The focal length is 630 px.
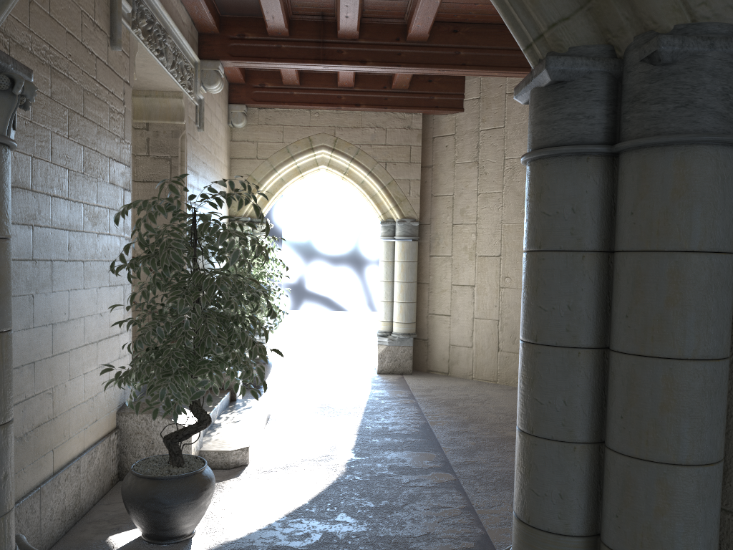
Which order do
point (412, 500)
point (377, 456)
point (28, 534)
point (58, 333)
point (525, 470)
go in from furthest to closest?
point (377, 456), point (412, 500), point (58, 333), point (28, 534), point (525, 470)

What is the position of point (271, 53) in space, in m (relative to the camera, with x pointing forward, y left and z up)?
(5.39, 0.81, 2.14)

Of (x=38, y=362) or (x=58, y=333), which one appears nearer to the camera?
(x=38, y=362)

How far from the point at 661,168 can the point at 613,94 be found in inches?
9.4

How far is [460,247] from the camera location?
7.04 meters

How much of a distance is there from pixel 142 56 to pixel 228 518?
290 centimetres

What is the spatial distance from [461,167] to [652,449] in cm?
591

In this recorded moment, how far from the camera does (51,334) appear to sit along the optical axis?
2.71m

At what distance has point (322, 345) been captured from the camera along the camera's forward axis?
960 centimetres

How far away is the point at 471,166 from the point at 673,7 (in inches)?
223

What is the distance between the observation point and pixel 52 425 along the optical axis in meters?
2.74

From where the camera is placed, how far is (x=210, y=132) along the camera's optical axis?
5.95 metres

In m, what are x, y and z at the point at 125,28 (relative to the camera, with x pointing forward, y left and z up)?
(3.56, 1.35, 1.55)

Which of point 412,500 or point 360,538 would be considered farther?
point 412,500

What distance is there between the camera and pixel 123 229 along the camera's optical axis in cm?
359

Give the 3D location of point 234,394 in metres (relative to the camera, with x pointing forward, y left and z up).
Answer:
(5.14, 1.07, -0.73)

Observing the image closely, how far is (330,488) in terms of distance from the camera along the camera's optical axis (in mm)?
3510

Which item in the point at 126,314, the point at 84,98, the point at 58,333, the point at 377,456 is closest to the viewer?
the point at 58,333

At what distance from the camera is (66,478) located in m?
2.85

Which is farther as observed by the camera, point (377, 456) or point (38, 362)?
point (377, 456)

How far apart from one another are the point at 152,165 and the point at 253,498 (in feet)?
9.47

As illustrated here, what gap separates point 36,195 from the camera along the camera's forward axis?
2.55 meters

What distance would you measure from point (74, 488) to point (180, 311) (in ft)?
3.62
